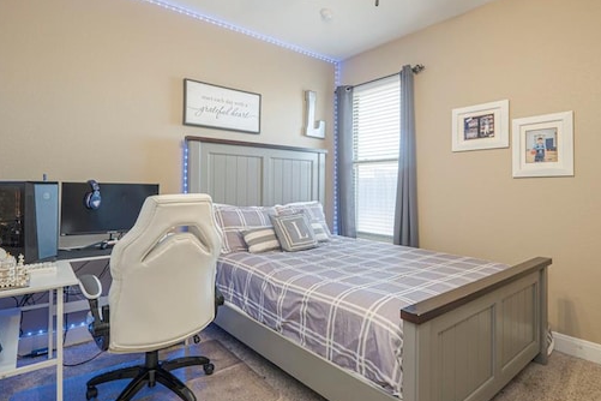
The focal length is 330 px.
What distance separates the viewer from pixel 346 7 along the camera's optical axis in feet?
10.3

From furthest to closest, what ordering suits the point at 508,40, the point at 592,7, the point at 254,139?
the point at 254,139 → the point at 508,40 → the point at 592,7

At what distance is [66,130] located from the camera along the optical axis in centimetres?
265

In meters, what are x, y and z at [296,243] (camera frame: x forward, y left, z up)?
(2.95, 0.03, -0.37)

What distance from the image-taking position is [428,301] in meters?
1.48

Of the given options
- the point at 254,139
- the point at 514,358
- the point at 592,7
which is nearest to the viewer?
the point at 514,358

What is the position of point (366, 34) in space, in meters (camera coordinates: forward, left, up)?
(3.64, -0.73, 1.83)

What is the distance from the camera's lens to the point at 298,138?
164 inches

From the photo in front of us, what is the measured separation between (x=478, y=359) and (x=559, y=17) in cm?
267

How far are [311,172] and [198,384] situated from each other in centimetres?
263

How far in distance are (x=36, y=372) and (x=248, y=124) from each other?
271 centimetres

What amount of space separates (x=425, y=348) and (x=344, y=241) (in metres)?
2.09

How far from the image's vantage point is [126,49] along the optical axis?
9.55 ft

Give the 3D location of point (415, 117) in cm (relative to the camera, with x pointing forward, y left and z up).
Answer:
(357, -124, 90)

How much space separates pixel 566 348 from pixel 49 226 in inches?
152

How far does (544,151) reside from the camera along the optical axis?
106 inches

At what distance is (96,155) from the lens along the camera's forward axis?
110 inches

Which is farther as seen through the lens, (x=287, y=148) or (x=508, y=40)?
(x=287, y=148)

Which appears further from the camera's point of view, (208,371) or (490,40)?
(490,40)

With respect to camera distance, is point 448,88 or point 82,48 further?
point 448,88

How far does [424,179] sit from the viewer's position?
3.52 metres

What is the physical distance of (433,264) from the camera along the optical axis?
8.13 ft

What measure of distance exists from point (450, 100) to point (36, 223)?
3.55 meters
